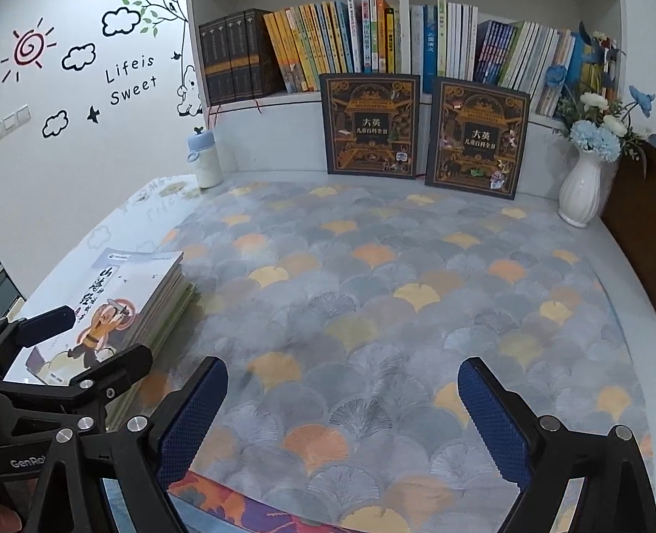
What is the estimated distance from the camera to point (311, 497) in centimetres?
18.5

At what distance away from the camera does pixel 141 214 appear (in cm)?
62.2

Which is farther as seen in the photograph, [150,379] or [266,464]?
[150,379]

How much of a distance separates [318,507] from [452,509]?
0.108 metres

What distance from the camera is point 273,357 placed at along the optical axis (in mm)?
296

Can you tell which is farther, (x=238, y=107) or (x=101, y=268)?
(x=238, y=107)

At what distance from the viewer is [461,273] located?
36.6 cm

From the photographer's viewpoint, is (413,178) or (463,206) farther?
(413,178)

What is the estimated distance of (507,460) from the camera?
0.061 m

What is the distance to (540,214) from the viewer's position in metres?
0.485

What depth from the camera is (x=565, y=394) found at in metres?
0.212

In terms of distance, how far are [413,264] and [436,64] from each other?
1.478ft

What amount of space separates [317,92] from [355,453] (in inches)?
25.96

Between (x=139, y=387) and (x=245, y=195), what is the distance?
45.0 cm

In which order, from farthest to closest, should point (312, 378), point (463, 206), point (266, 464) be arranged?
point (463, 206) > point (312, 378) > point (266, 464)

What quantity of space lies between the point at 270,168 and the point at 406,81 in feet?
1.289

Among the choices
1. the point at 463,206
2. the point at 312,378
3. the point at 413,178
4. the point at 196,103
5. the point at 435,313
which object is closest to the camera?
the point at 312,378

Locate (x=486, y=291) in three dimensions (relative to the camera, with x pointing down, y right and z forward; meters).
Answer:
(0.030, 0.201, 0.337)

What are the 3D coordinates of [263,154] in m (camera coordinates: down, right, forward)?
(-0.279, -0.161, 0.693)

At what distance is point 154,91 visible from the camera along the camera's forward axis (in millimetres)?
1489

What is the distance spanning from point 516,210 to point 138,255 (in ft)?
2.168

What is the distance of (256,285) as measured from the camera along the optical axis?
38.1 centimetres

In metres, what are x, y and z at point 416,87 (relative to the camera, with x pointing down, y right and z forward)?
(-0.346, 0.165, 0.475)
